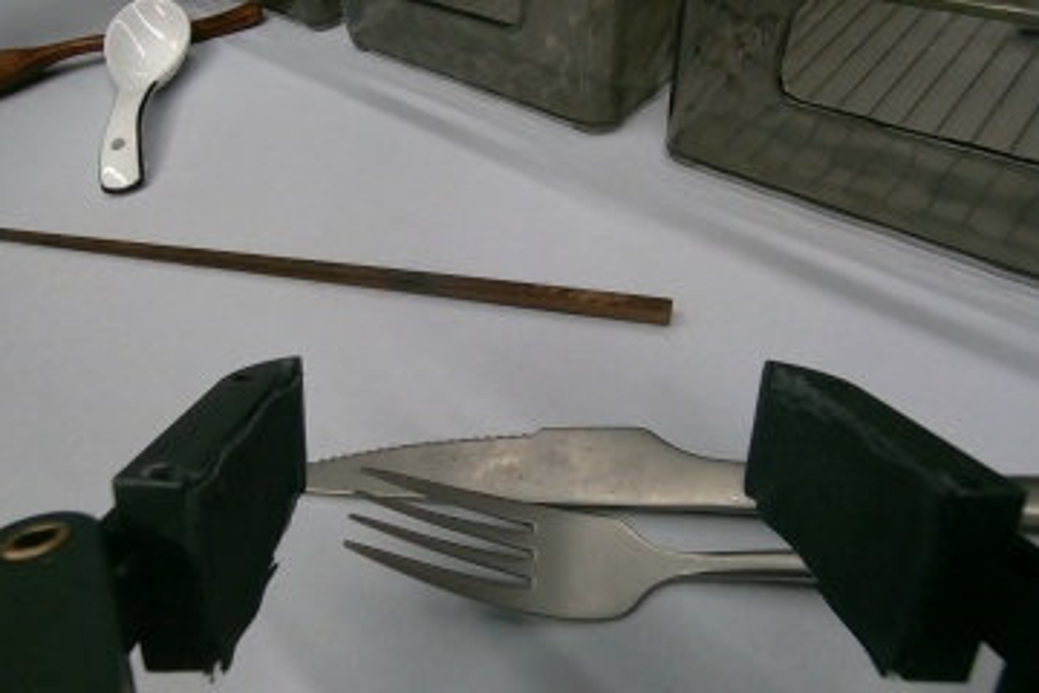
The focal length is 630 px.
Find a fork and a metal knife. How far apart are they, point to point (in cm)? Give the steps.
Fork: at (584, 570), depth ≈ 13.0 cm
Metal knife: at (601, 469), depth ≈ 14.4 cm
Difference across the image ≈ 1.9 cm
Depth difference = 14.4 - 13.0 = 1.4 cm
Distance = √(difference across the image² + depth difference²) = √(1.9² + 1.4²) = 2.4 cm
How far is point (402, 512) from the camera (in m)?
0.14
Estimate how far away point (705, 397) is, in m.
0.15
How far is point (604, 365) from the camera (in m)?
0.16
